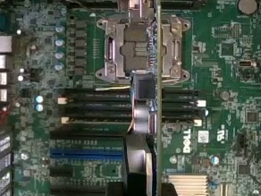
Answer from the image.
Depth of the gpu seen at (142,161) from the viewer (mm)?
approx. 153 mm

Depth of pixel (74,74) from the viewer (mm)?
approx. 382 mm

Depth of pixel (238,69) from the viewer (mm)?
approx. 392 mm

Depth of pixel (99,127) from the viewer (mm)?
approx. 389 mm

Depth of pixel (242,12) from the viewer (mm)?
approx. 384 mm

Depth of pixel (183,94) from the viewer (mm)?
approx. 385 mm

